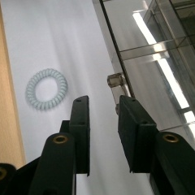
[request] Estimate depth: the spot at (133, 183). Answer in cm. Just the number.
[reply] 20.0
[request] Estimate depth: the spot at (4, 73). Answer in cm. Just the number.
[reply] 24.5
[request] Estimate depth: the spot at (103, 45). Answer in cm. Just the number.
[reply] 25.0
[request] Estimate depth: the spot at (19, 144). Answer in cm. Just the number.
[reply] 21.7
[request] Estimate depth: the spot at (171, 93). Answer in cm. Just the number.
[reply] 23.5
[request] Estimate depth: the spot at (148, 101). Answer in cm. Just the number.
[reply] 23.1
